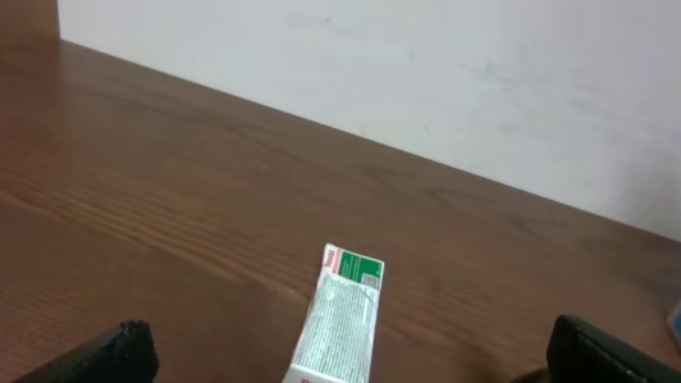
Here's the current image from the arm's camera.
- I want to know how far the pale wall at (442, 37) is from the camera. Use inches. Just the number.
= 21.0
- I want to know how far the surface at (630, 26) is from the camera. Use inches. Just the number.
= 19.0
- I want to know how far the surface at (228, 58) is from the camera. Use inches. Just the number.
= 24.0
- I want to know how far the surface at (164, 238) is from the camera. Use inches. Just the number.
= 13.6
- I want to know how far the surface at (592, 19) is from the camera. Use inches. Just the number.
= 19.2
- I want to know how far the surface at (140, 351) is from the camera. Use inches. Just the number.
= 3.6
